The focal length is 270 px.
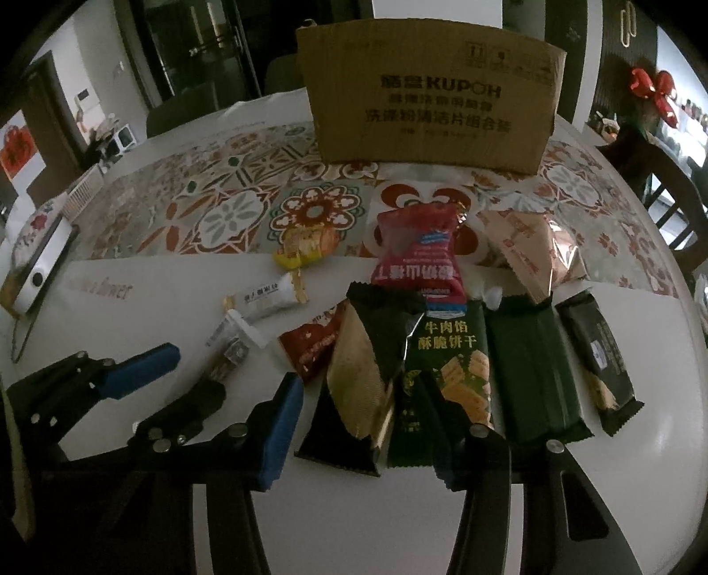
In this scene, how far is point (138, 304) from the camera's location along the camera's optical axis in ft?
0.617

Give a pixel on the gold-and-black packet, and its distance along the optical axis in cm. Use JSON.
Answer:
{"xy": [359, 381], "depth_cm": 11.8}

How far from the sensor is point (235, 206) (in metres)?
0.239

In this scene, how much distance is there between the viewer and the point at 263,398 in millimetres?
136

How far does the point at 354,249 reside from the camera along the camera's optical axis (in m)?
0.187

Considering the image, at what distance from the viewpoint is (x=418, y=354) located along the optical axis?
0.422 feet

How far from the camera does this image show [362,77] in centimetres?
16.6

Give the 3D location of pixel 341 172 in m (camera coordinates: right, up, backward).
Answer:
(-0.016, 0.128, -0.244)

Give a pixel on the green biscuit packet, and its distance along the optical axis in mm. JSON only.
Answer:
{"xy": [443, 376], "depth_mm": 121}

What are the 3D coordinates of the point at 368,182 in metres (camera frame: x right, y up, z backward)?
(0.009, 0.110, -0.229)

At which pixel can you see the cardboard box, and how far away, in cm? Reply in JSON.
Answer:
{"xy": [429, 93], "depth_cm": 17.1}

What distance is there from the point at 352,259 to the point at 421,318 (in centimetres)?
7.2

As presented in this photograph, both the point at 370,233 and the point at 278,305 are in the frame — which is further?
the point at 370,233

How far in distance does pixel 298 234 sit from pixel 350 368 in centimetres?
10.1

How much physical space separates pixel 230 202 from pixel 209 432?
0.218m

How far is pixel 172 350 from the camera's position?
0.134m

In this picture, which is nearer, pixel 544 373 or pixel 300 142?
pixel 544 373

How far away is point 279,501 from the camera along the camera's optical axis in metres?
0.106

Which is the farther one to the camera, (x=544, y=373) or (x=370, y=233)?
(x=370, y=233)

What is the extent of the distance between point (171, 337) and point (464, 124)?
0.297 meters
